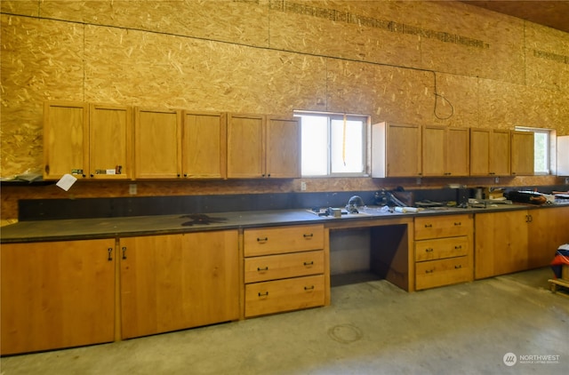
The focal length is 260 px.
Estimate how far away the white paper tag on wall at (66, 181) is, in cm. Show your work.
Endpoints: (72, 174), (60, 188)
True size: about 14.7 cm
Size in the image = sqrt((72 - 60)^2 + (188 - 174)^2) = 18 px
Depth = focal length * true size / size in the image = 260 * 14.7 / 18 = 212.3 cm
